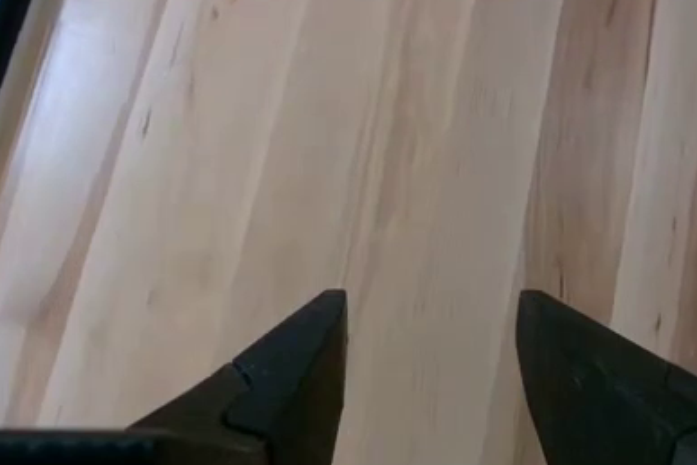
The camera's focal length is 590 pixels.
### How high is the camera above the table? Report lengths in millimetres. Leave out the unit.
271

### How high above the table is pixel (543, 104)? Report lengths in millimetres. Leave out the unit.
0

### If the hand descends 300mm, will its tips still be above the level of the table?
no

